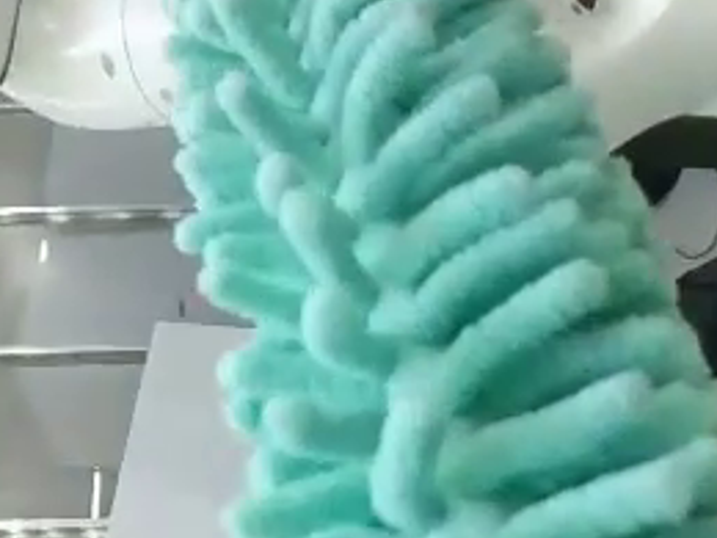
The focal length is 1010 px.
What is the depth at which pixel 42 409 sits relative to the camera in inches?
108.00

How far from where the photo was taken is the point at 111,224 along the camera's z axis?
3.144 metres

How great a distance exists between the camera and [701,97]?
17.31 inches

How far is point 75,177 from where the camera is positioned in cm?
322.0

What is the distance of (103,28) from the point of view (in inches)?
19.87

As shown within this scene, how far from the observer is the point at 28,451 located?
2664mm

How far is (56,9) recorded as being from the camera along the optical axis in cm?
51.0

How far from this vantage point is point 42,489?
2602 mm

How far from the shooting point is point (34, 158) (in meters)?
3.230
